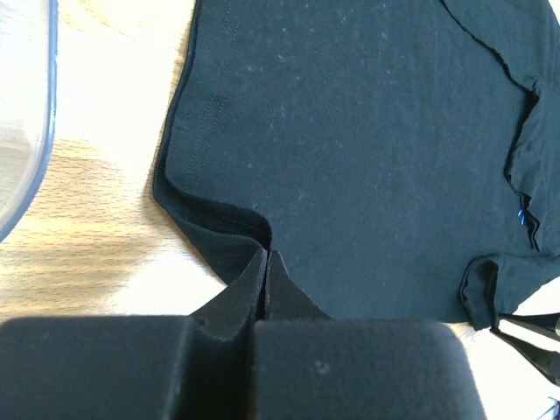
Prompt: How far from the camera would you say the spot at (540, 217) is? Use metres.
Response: 0.46 metres.

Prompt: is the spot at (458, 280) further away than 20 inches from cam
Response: nope

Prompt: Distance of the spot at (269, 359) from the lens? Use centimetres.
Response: That's 3 centimetres.

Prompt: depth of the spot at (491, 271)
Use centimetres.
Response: 40 centimetres or so.

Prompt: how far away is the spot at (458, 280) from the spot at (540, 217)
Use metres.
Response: ~0.19 metres

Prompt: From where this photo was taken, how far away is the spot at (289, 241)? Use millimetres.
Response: About 224 millimetres.

